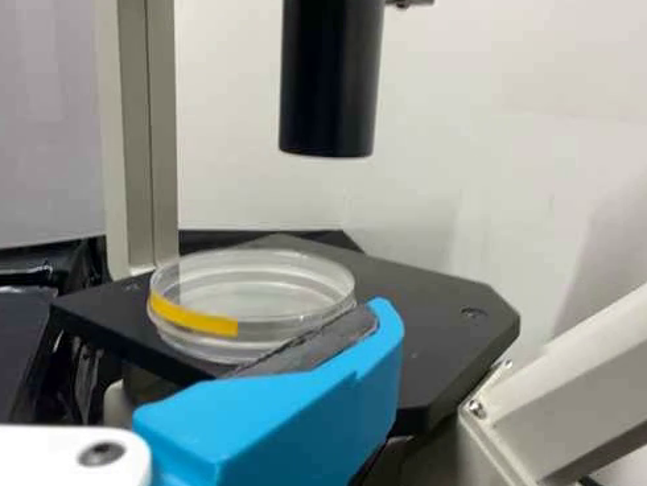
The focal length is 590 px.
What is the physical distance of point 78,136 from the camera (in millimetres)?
457

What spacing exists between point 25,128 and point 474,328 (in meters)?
0.352

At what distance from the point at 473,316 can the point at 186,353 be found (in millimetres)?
142

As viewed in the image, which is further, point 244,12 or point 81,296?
point 244,12

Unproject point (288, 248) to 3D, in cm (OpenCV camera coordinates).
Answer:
(-2.4, 0.4, 40.1)

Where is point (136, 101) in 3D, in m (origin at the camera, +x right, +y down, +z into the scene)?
(-0.114, -0.087, 0.364)

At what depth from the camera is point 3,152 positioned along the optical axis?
436 millimetres

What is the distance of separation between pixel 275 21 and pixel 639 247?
886 millimetres

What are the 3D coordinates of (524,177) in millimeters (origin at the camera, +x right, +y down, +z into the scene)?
(189, -61, 559)

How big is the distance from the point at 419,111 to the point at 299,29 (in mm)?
588

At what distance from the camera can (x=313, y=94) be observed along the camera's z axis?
26.4 cm

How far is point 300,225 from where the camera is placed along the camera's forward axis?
1268 mm

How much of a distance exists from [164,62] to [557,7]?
13.44 inches

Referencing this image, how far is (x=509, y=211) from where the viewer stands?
586 millimetres

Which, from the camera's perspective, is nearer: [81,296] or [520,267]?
[81,296]

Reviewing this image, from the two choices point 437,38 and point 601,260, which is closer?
point 601,260

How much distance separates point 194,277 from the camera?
29.6 cm

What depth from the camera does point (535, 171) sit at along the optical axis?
0.542m

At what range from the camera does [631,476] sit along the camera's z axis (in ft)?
1.363

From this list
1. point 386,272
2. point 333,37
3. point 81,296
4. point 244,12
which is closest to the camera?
point 333,37

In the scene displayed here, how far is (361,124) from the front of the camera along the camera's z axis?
0.273m

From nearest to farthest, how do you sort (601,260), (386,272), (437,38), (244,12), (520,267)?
(386,272), (601,260), (520,267), (437,38), (244,12)

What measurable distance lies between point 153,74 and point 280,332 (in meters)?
0.211
